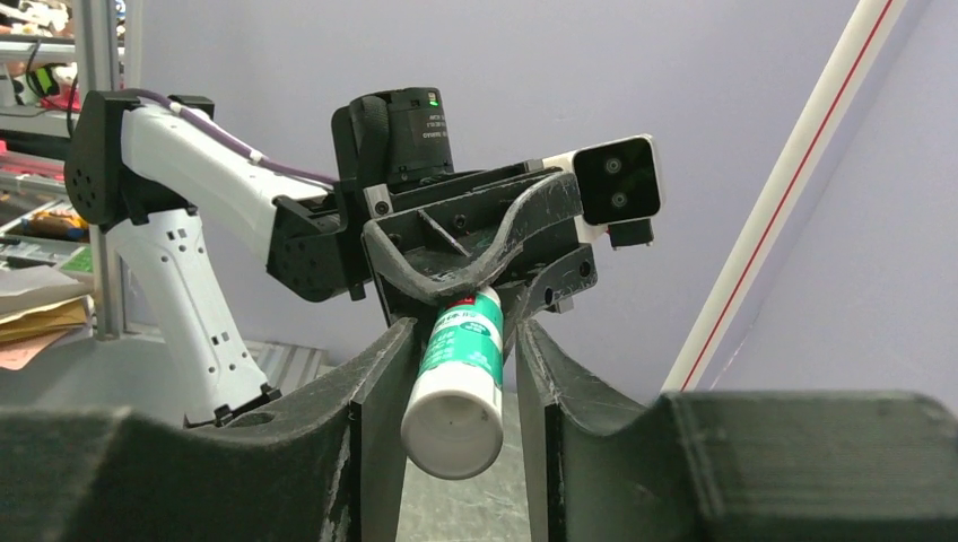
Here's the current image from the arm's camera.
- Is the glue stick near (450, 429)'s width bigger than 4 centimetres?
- Nope.
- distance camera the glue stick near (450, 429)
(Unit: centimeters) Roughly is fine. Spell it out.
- Ten centimetres.
